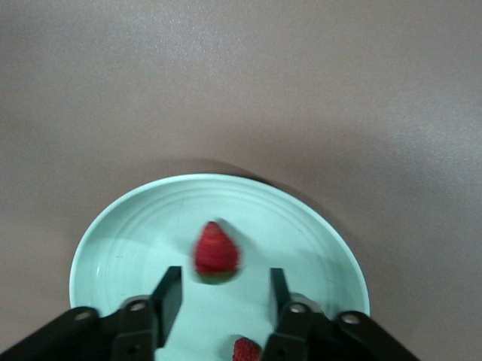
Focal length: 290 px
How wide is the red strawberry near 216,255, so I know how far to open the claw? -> 1.0in
